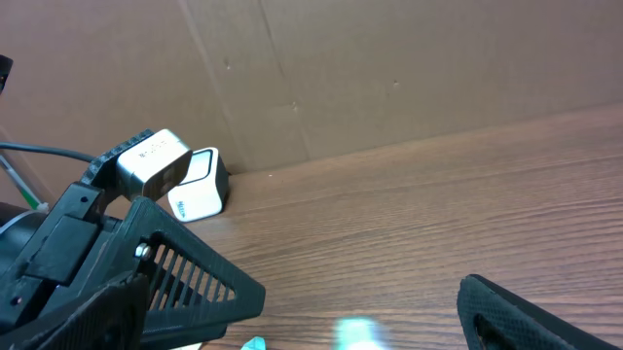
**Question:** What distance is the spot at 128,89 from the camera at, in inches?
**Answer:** around 26.3in

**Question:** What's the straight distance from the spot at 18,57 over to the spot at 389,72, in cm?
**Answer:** around 78.6cm

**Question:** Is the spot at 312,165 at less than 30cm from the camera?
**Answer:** no

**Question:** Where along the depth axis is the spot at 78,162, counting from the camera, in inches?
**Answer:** around 31.9in

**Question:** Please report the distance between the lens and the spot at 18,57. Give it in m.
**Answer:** around 0.678m

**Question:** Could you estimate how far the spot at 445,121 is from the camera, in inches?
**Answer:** around 22.9in

